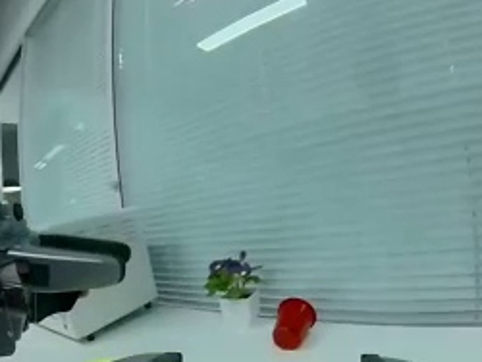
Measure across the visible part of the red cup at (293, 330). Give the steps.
Physical size ≈ 8.7 cm
Edge pixels: (290, 348), (299, 299)
Apparent size = √((299 - 290)² + (348 - 299)²) = 50 px
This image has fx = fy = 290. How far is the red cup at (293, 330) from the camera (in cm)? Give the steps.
Distance from the camera = focal length × physical size / apparent size = 290 × 8.7 / 50 = 50.5 cm
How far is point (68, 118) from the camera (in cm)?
105.9
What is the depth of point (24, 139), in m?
1.383
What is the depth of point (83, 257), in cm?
21.8
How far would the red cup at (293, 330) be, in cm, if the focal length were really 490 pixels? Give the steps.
Distance from the camera = focal length × physical size / apparent size = 490 × 8.7 / 50 = 85.3 cm
